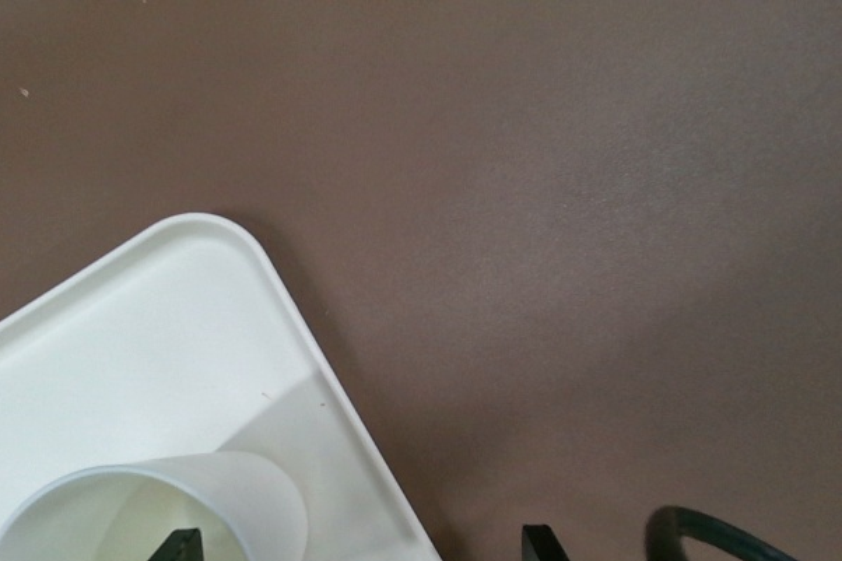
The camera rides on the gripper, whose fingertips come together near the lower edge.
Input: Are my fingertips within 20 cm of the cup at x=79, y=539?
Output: Yes
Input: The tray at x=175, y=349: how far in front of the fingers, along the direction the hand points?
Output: Around 6.3 cm
